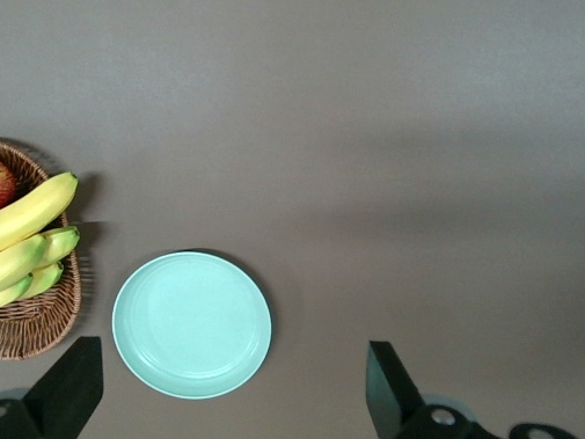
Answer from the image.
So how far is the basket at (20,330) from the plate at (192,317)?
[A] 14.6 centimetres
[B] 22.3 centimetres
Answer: B
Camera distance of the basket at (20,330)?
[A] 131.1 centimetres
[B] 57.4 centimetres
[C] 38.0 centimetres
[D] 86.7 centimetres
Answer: B
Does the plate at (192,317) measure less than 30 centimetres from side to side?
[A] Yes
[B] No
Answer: A
